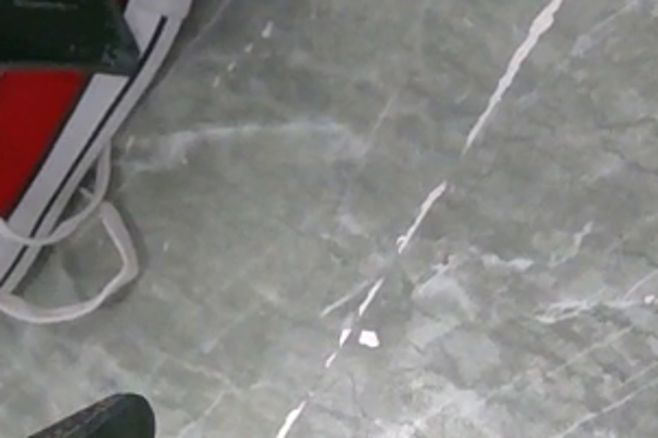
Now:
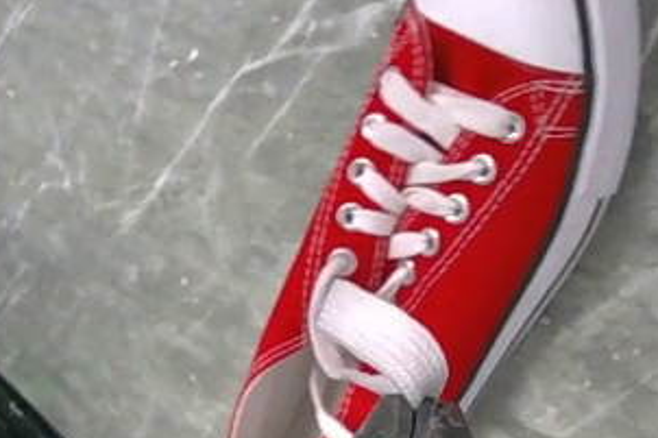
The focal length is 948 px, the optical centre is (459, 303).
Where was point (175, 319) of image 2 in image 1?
out of view
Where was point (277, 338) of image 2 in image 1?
out of view
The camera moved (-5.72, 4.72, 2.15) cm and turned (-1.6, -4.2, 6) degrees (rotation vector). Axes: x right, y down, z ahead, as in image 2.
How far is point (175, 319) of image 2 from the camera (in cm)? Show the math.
In image 1: out of view, so can't triangulate
Estimated depth: about 44.0 cm
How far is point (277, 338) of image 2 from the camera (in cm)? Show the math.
In image 1: out of view, so can't triangulate
Estimated depth: about 33.4 cm
